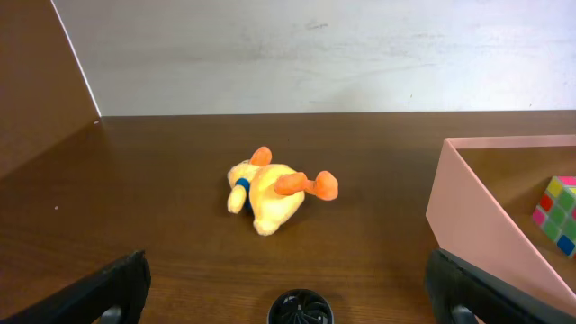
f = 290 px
Q: Compute the distance along the gripper's forward axis from the finger tips to the colour cube at <554, 212>.
(A) 111 millimeters
(B) 171 millimeters
A: (B)
Q: Is the plush duck at <268, 185> less than 500 millimeters away from the gripper tips or not?
(A) No
(B) Yes
A: (B)
Q: Need to know: does aligning with the colour cube at <554, 212> require a leftward move of the jaws?
(A) Yes
(B) No
A: (B)
